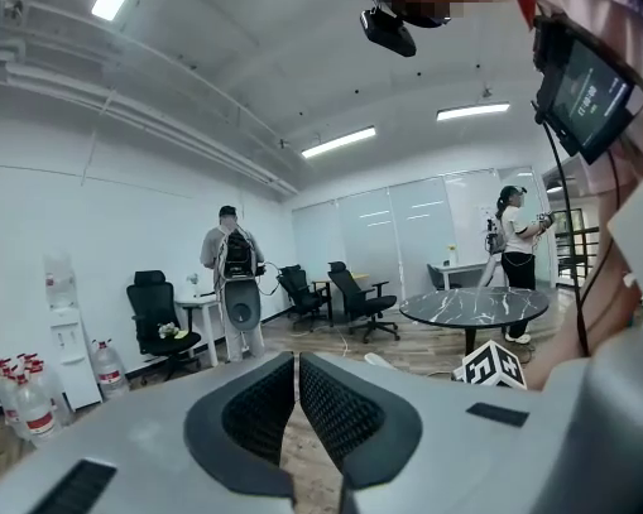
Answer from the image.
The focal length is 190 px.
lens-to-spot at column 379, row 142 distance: 3.67 m
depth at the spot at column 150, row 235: 1.64 m
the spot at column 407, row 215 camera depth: 3.53 m
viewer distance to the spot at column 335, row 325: 2.94 m
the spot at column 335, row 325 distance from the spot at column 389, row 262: 1.62 m
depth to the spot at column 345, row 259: 3.98 m
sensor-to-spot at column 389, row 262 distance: 3.65 m
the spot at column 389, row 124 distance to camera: 3.33 m
